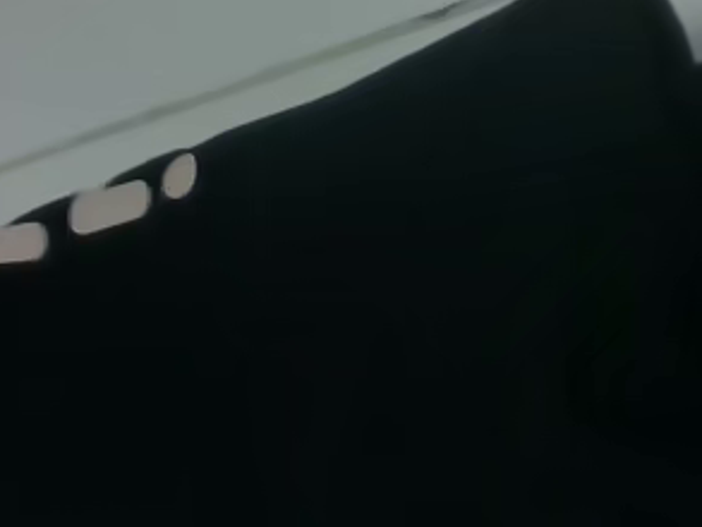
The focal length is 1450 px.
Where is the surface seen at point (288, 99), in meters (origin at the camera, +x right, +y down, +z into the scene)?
(-0.019, -0.049, 0.430)

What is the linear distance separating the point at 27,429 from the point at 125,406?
3.8 centimetres

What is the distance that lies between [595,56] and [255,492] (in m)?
0.13

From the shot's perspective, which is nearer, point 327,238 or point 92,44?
point 327,238

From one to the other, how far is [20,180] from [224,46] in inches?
3.41

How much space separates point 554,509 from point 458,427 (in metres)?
0.03

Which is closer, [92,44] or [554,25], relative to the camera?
[554,25]

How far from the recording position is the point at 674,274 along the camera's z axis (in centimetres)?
29.4

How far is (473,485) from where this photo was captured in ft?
0.98

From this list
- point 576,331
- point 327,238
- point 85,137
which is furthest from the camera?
point 85,137

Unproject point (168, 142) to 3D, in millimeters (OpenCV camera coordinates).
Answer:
(-57, -38, 454)

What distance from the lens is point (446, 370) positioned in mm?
317

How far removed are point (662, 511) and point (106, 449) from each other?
157 mm

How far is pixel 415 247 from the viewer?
0.33 m

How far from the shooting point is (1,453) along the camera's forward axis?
0.40 m

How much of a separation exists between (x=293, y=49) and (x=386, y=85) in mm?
92

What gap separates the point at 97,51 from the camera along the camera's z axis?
1.693 ft

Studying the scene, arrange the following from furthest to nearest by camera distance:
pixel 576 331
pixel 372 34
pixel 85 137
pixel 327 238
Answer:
pixel 85 137 → pixel 372 34 → pixel 327 238 → pixel 576 331

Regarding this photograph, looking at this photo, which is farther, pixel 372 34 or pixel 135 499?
pixel 372 34

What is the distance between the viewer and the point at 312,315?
1.134 ft

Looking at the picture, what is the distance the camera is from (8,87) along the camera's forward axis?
0.54 metres

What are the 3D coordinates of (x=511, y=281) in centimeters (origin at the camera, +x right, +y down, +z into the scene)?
(3.5, 0.4, 31.5)

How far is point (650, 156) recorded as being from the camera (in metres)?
0.31
